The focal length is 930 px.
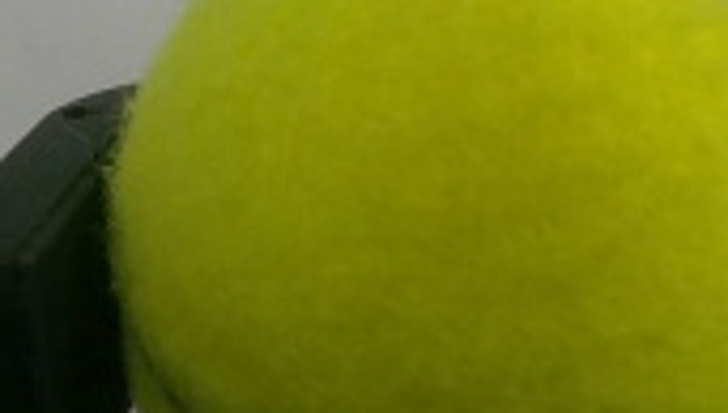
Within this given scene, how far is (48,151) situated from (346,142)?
0.125 feet

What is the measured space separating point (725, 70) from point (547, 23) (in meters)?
0.013

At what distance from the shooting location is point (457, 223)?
6.0cm

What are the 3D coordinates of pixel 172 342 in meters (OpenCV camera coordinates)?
(-0.014, 0.010, 0.070)

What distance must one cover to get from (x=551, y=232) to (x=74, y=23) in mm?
114

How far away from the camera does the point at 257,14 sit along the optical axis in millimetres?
67

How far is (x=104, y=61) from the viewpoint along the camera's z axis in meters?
0.150

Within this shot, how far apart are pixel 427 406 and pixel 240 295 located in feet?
0.048

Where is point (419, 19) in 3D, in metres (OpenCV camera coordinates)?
(0.004, -0.012, 0.061)

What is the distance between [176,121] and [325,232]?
0.016 meters

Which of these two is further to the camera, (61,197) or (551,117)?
(61,197)

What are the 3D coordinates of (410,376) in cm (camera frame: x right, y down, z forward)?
(0.3, 1.1, 6.1)

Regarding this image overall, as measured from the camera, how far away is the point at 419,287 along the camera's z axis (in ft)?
0.199

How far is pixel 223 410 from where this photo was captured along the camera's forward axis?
6.8 centimetres

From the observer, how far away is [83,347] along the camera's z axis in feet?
0.262

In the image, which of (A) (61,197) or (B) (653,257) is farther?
(A) (61,197)

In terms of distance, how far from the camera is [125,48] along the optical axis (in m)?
0.150

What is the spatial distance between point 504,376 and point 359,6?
0.027 meters

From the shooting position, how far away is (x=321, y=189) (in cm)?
6.2

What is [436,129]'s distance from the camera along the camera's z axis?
60 mm
